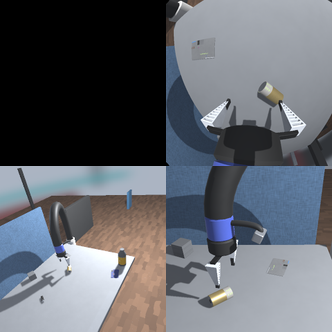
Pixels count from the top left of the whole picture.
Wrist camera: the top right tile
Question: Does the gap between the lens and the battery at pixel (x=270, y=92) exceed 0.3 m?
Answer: No.

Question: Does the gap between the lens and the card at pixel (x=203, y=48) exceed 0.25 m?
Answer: No.

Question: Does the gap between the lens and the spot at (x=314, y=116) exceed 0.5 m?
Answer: No.

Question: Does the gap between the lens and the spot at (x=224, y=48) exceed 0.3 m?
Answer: No.

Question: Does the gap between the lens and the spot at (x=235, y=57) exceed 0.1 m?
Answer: Yes.

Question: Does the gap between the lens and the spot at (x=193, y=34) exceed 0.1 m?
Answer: Yes.

